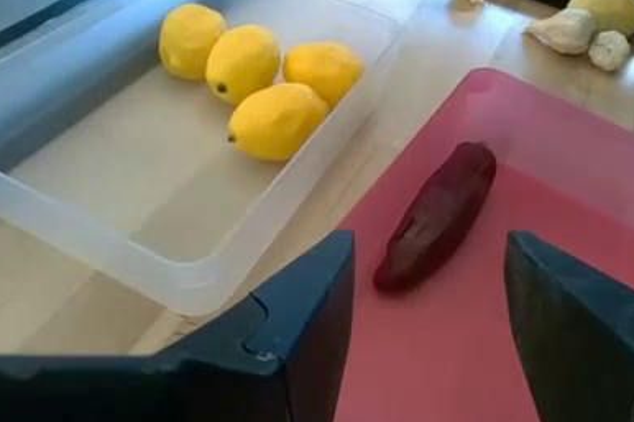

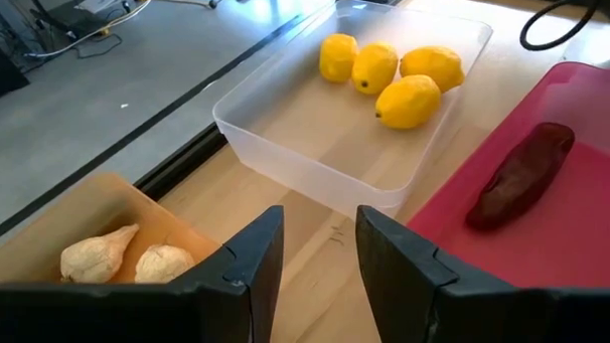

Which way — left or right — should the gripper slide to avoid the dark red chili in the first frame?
left
